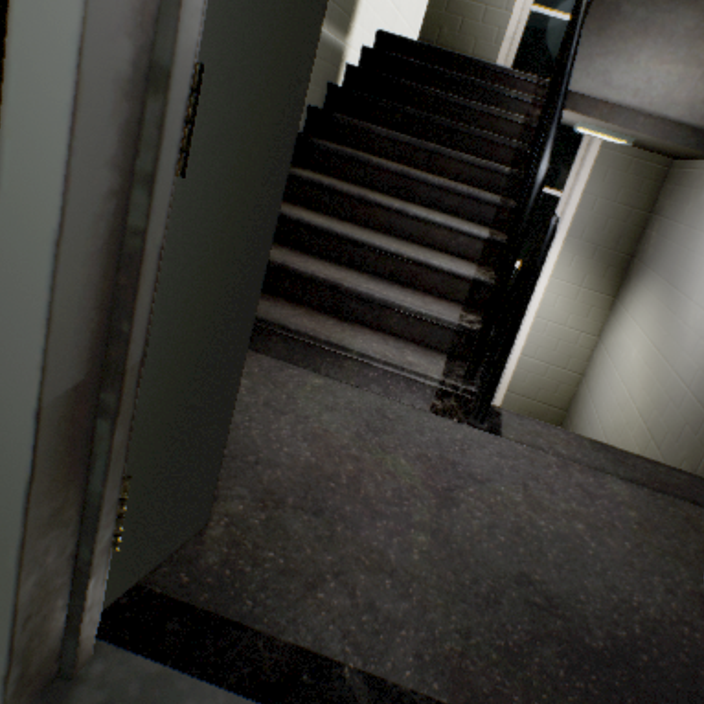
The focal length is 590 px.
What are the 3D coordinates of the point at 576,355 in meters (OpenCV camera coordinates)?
(2.68, 0.03, 6.77)

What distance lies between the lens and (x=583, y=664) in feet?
4.86

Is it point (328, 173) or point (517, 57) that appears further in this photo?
point (517, 57)

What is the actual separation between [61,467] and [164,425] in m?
0.31

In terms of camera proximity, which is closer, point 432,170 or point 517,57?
point 432,170

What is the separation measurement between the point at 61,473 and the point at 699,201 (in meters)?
5.35

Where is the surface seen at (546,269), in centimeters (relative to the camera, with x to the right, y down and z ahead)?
(225, -96, 652)

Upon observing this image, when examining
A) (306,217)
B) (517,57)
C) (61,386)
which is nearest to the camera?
(61,386)

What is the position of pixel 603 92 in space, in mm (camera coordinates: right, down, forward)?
(1912, -1964, 4189)

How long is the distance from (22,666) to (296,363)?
1.70 metres

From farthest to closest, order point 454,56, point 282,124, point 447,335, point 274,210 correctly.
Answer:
point 454,56, point 447,335, point 274,210, point 282,124

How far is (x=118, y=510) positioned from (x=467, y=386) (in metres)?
1.60

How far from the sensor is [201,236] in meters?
1.08

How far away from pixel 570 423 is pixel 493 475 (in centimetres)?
490

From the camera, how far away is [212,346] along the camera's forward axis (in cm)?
127

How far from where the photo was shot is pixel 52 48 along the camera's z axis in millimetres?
658

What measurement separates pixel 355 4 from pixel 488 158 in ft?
4.57

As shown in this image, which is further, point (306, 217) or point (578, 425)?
point (578, 425)

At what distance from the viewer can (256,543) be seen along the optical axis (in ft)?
5.25

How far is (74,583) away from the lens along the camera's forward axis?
3.59ft

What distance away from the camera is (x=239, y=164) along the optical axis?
1.09 metres

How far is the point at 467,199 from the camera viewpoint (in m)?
3.38

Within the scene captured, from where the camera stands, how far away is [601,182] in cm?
610
